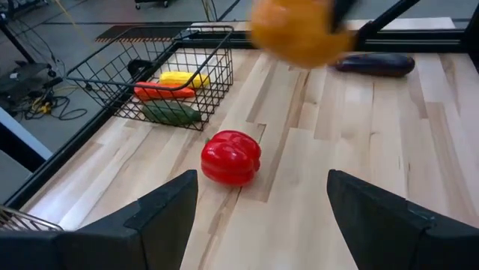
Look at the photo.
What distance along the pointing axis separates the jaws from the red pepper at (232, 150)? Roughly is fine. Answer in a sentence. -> The axial distance from the jaws to the red pepper at (232, 150) is 21 centimeters.
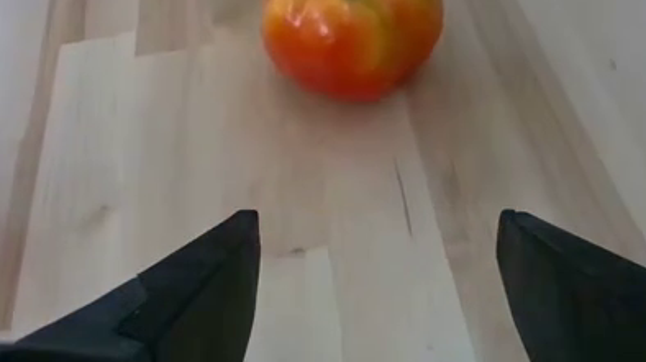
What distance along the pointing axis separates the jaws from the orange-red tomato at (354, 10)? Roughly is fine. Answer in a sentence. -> The axial distance from the jaws to the orange-red tomato at (354, 10) is 11 centimeters.
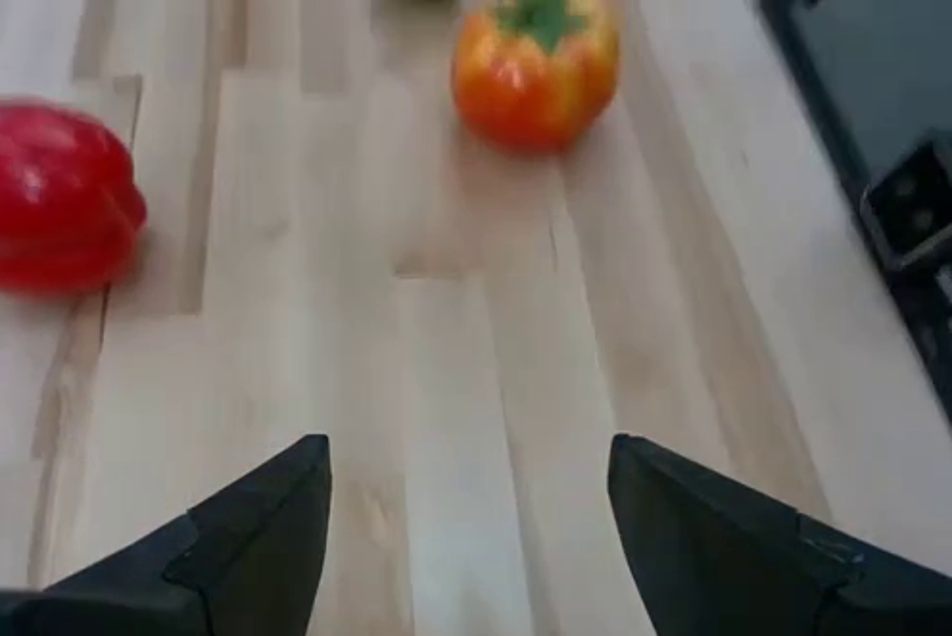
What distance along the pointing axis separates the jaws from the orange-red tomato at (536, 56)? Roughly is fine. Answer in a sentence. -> The axial distance from the jaws to the orange-red tomato at (536, 56) is 20 centimeters.
